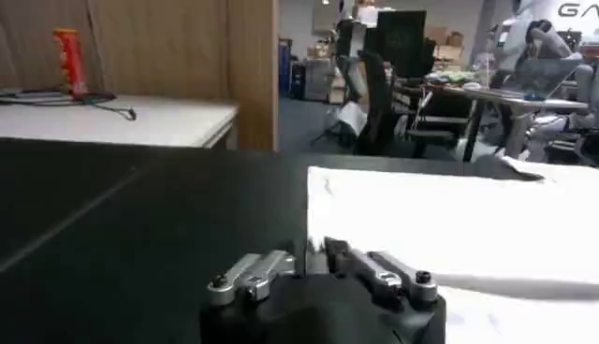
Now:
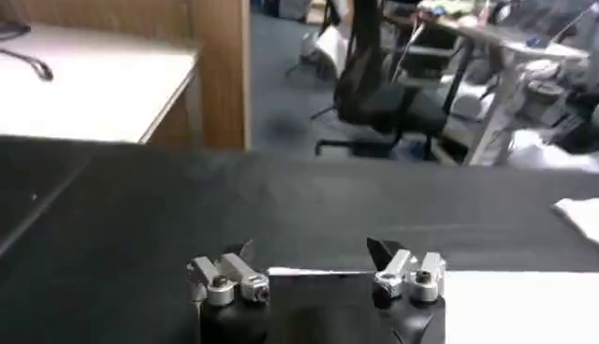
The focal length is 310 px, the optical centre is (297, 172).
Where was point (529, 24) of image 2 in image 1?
[527, 85]
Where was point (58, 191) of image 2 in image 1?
[148, 166]
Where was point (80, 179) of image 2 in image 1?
[162, 161]
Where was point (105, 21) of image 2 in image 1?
[167, 91]
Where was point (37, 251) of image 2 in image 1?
[140, 188]
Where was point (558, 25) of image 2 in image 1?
[552, 84]
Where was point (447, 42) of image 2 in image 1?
[460, 113]
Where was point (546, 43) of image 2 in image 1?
[543, 97]
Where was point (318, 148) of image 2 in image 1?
hidden
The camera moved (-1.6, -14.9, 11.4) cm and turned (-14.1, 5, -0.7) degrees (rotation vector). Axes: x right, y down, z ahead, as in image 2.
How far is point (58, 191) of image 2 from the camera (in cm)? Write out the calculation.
Match in image 1: (148, 166)
Lens distortion: small
Without the rotation = (148, 166) rotated by (14.1, -5, 0.7) degrees = (107, 83)
Shift in y = 83 - 191 = -108 px
Pixels from centre = 83 - 172 = -89 px
Depth = (focal length × move down - pixels from centre × move ahead) / shift = (310 × (-14.9) - (-89) × 11.4) / (-108) = (-4619 - (-1014.6)) / (-108) = -3604.4 / (-108) = 33.4 cm
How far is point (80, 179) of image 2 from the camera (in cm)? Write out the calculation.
Match in image 1: (162, 161)
Lens distortion: small
Without the rotation = (162, 161) rotated by (14.1, -5, 0.7) degrees = (122, 78)
Shift in y = 78 - 179 = -101 px
Pixels from centre = 78 - 172 = -94 px
Depth = (focal length × move down - pixels from centre × move ahead) / shift = (310 × (-14.9) - (-94) × 11.4) / (-101) = (-4619 - (-1071.6)) / (-101) = -3547.4 / (-101) = 35.1 cm
